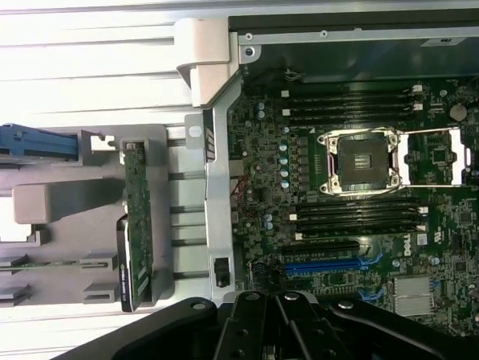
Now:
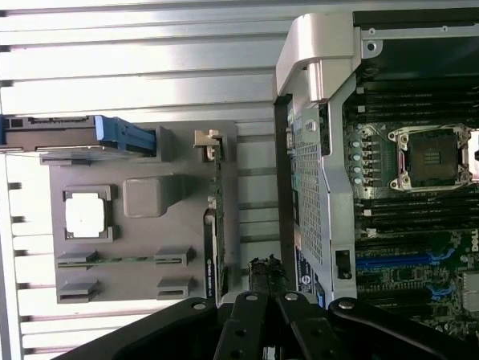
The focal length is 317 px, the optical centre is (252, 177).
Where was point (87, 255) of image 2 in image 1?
[14, 260]
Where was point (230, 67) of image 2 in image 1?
[161, 71]
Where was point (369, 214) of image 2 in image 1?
[295, 218]
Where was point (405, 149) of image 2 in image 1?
[335, 153]
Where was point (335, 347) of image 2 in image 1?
on the gripper
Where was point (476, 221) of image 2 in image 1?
[406, 225]
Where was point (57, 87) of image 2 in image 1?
out of view
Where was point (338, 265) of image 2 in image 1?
[216, 273]
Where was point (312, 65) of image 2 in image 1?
[192, 71]
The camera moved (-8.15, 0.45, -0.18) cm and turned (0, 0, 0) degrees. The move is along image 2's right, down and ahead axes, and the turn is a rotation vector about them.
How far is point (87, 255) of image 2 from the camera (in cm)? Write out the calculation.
Same point in image 1: (14, 260)
Lens distortion: small
Corrected for the turn = (14, 260) rotated by (0, 0, 0) degrees = (14, 260)
Disparity in x = 14 - 87 = -73 px
Pixels from centre = 14 - 252 = -238 px
Depth = (focal length * move right - pixels from centre * move ahead) / disparity = (317 * (-8.15) - (-238) * (-0.18)) / (-73) = (-2583.55 - 42.84) / (-73) = -2626.39 / (-73) = 36.0 cm
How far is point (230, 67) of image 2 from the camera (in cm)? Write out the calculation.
Same point in image 1: (161, 71)
Lens distortion: small
Corrected for the turn = (161, 71) rotated by (0, 0, 0) degrees = (161, 71)
Disparity in x = 161 - 230 = -69 px
Pixels from centre = 161 - 252 = -91 px
Depth = (focal length * move right - pixels from centre * move ahead) / disparity = (317 * (-8.15) - (-91) * (-0.18)) / (-69) = (-2583.55 - 16.38) / (-69) = -2599.93 / (-69) = 37.7 cm
